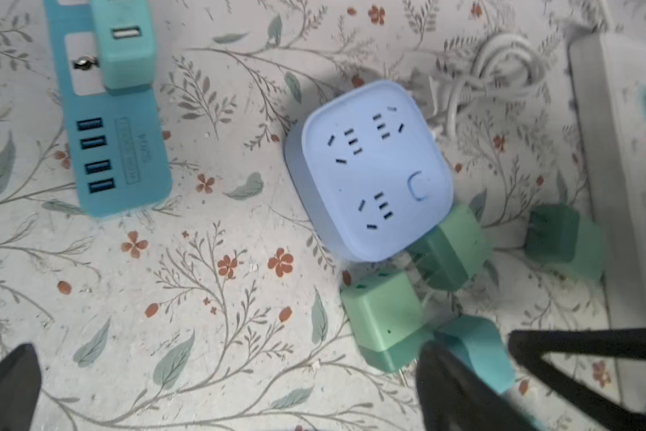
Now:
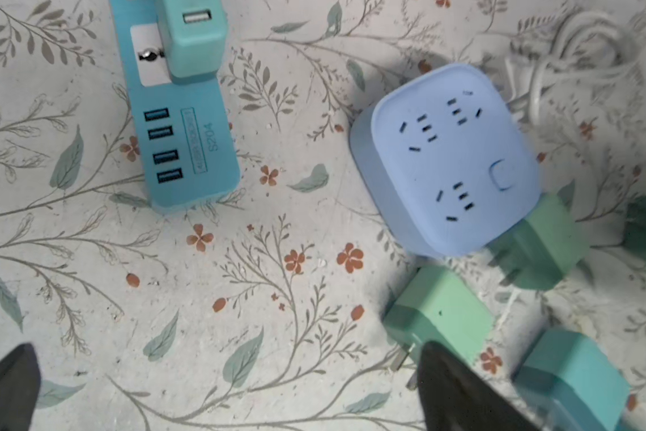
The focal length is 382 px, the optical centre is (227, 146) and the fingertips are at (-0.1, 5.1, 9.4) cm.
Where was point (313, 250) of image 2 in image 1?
[245, 255]
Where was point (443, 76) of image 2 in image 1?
[370, 93]
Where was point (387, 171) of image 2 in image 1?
[315, 182]
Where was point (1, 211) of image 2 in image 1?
out of view
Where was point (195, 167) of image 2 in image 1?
[127, 177]
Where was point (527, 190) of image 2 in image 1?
[441, 200]
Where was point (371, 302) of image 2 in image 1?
[298, 304]
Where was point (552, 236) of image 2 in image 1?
[460, 241]
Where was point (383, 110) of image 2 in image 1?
[314, 123]
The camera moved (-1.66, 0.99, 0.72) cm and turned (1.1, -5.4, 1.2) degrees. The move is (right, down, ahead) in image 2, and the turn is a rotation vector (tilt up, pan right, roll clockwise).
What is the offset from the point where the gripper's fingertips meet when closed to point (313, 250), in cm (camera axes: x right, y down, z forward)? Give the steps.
Match in image 1: (245, 255)
Lens distortion: small
With the camera's turn undone = (245, 255) rotated by (-1.1, 5.4, -1.2) degrees = (284, 263)
Disparity in x = 284 - 313 = -29 px
Pixels from centre = 284 - 227 = 57 px
Depth = (focal length * move right - pixels from centre * move ahead) / disparity = (382 * (-1.66) - 57 * 0.72) / (-29) = (-634.12 - 41.04) / (-29) = -675.16 / (-29) = 23.3 cm
Right of the camera ≈ 5.2 cm
Down from the camera ≈ 5.9 cm
Offset = (right, down, depth) - fingertips = (5.2, 5.9, 23.3) - (-0.1, 5.1, 9.4) = (5.3, 0.8, 13.9) cm
Between the fingers? no
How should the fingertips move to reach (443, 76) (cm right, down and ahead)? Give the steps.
Match in image 1: (370, 93)
Lens distortion: small
With the camera's turn undone = (370, 93) rotated by (-1.1, 5.4, -1.2) degrees = (411, 95)
Disparity in x = 411 - 443 = -32 px
Pixels from centre = 411 - 227 = 184 px
Depth = (focal length * move right - pixels from centre * move ahead) / disparity = (382 * (-1.66) - 184 * 0.72) / (-32) = (-634.12 - 132.48) / (-32) = -766.6 / (-32) = 24.0 cm
Right of the camera ≈ 13.6 cm
Down from the camera ≈ -4.1 cm
Offset = (right, down, depth) - fingertips = (13.6, -4.1, 24.0) - (-0.1, 5.1, 9.4) = (13.7, -9.2, 14.6) cm
Between the fingers? no
